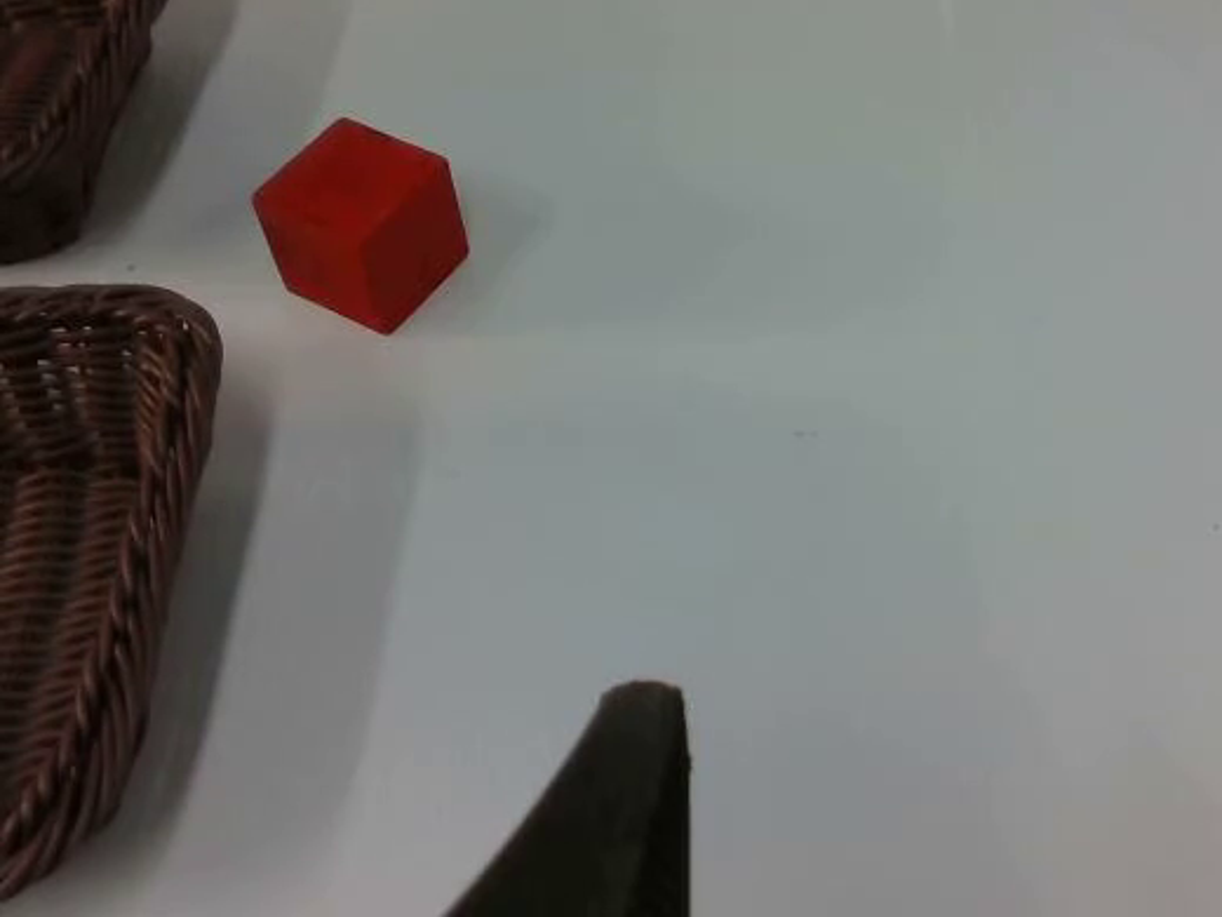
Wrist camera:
Can you tell whether the red cube @ column 363, row 224 is broader than 2 inches?
a: No
b: Yes
b
i need the depth for the red cube @ column 363, row 224
a: 19.5 inches
b: 11.7 inches
a
